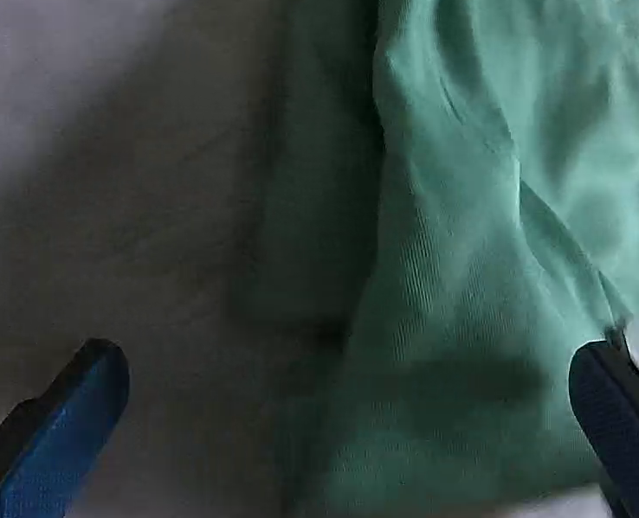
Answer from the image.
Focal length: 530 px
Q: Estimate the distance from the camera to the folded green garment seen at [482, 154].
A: approximately 6.4 inches
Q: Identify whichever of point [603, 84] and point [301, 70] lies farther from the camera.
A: point [603, 84]
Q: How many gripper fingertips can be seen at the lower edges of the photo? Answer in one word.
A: Two
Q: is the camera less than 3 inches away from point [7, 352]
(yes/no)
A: no
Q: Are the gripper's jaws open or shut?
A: The gripper's jaws are open.
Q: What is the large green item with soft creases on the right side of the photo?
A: It is a piece of green fabric, possibly a garment.
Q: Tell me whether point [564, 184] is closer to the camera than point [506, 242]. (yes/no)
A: no
